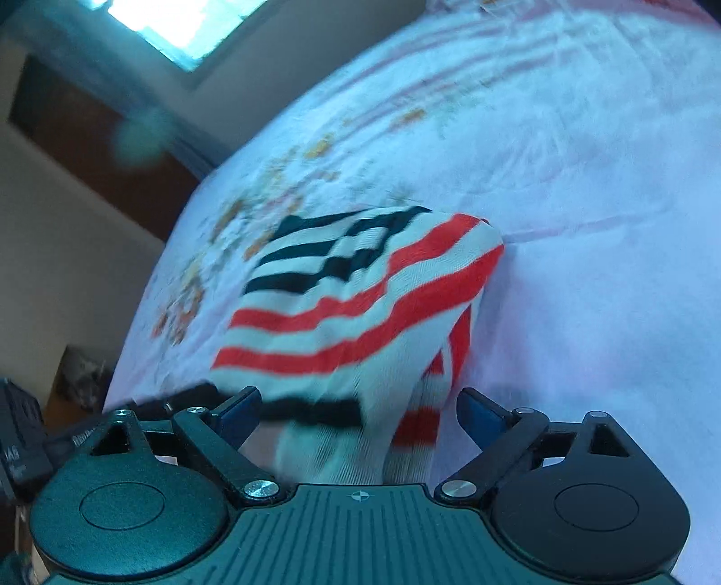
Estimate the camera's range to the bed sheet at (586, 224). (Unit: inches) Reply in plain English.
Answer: It's 6.6 inches away.
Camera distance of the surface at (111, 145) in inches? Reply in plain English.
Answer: Approximately 65.6 inches.
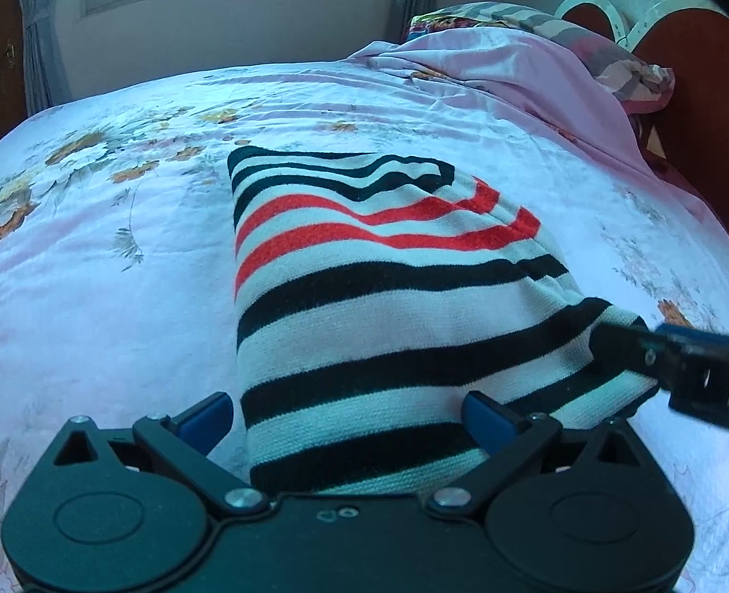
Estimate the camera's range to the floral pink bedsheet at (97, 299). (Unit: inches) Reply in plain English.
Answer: It's 7.7 inches away.
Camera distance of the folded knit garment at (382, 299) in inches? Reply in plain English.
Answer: Approximately 6.3 inches.
